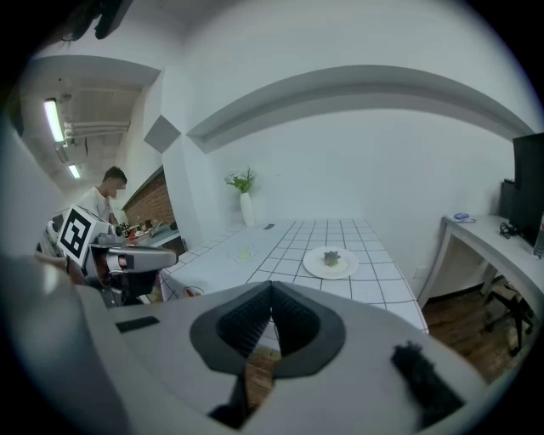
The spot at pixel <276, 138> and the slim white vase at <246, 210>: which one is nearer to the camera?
spot at pixel <276, 138>
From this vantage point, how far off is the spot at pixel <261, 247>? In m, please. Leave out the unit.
0.494
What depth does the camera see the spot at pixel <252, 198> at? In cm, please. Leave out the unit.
81.2
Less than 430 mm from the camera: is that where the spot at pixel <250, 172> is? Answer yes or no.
No.
